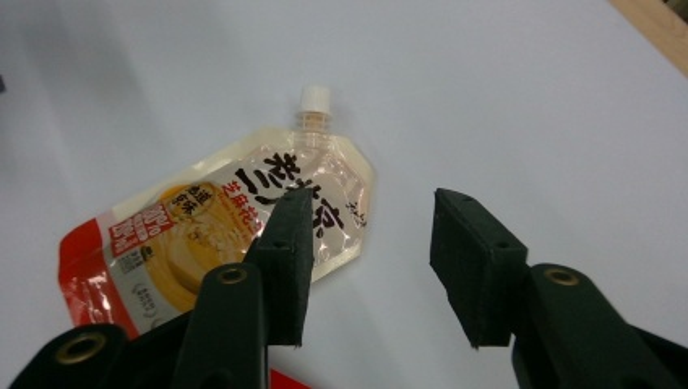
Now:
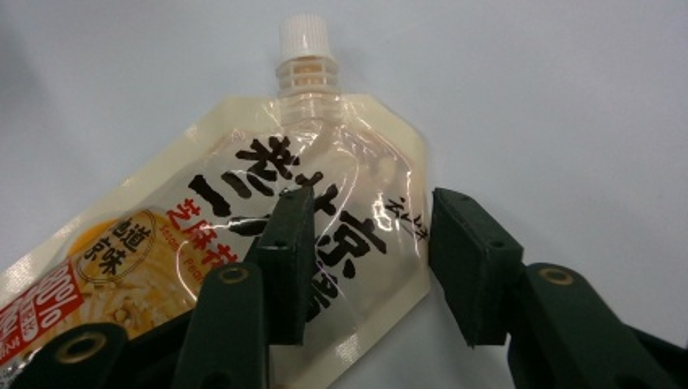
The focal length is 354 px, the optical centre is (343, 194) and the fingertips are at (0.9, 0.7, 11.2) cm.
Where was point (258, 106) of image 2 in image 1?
[281, 134]
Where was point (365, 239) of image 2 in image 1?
[333, 219]
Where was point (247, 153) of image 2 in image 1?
[270, 160]
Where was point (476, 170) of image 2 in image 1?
[402, 195]
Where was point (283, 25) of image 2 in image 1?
[304, 89]
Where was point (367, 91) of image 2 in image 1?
[347, 136]
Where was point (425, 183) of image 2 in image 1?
[370, 197]
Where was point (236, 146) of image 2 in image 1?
[264, 155]
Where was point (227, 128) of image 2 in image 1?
[260, 143]
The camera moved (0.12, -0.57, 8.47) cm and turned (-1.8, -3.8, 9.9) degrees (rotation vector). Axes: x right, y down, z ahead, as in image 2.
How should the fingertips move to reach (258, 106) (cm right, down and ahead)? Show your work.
Match in image 1: (281, 134)
Lens distortion: small
Without the rotation = (281, 134) rotated by (1.8, 3.8, -9.9) degrees = (294, 133)
Disparity in x = 294 − 258 = 36 px
Pixels from centre = 294 − 343 = -49 px
Depth = (focal length × move right − pixels from centre × move ahead) ÷ disparity = (354 × 0.12 − (-49) × 8.47) ÷ 36 = (42.48 − (-415.03)) ÷ 36 = 457.51 ÷ 36 = 12.7 cm
Right of the camera = (x − centre x) × depth ÷ focal length = (258 − 343) × 12.7 ÷ 354 = -3.0 cm
Down from the camera = (y − centre y) × depth ÷ focal length = (106 − 194) × 12.7 ÷ 354 = -3.2 cm
From the fingertips = (right, down, depth) − fingertips = (-3.0, -3.2, 12.7) − (0.9, 0.7, 11.2) = (-3.9, -3.9, 1.5) cm
Between the fingers? no
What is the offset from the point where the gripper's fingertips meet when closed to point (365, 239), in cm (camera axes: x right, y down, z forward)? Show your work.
Match in image 1: (333, 219)
Lens distortion: small
Without the rotation = (333, 219) rotated by (1.8, 3.8, -9.9) degrees = (360, 207)
Disparity in y = 207 − 239 = -32 px
Pixels from centre = 207 − 194 = 13 px
Depth = (focal length × move down − pixels from centre × move ahead) ÷ disparity = (354 × (-0.57) − 13 × 8.47) ÷ (-32) = (-201.78 − 110.11) ÷ (-32) = -311.89 ÷ (-32) = 9.7 cm
Right of the camera = (x − centre x) × depth ÷ focal length = (365 − 343) × 9.7 ÷ 354 = 0.6 cm
Down from the camera = (y − centre y) × depth ÷ focal length = (239 − 194) × 9.7 ÷ 354 = 1.2 cm
From the fingertips = (right, down, depth) − fingertips = (0.6, 1.2, 9.7) − (0.9, 0.7, 11.2) = (-0.3, 0.5, -1.5) cm
Between the fingers? yes
